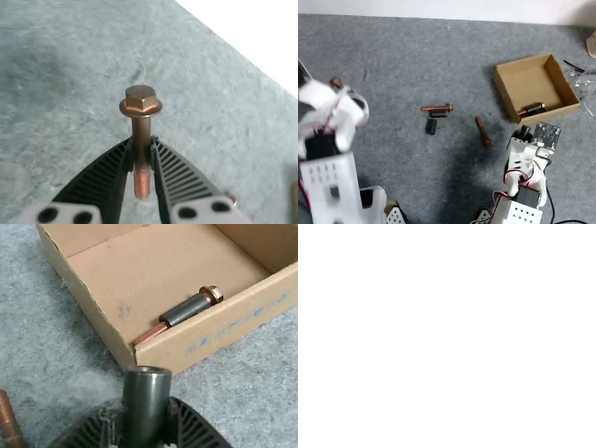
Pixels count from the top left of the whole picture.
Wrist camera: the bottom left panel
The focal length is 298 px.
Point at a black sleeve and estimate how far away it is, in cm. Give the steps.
Pixel: (143, 412)
Edge pixels: (123, 413), (166, 418)
Size in the image = sqrt((166 - 123)**2 + (418 - 413)**2) = 43 px
Actual size ~ 1.8 cm
Depth = focal length * actual size / size in the image = 298 * 1.8 / 43 = 12.5 cm
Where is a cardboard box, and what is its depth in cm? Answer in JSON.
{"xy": [102, 316], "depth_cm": 17.2}
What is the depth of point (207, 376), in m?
0.198
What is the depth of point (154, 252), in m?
0.264
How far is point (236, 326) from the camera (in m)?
0.195
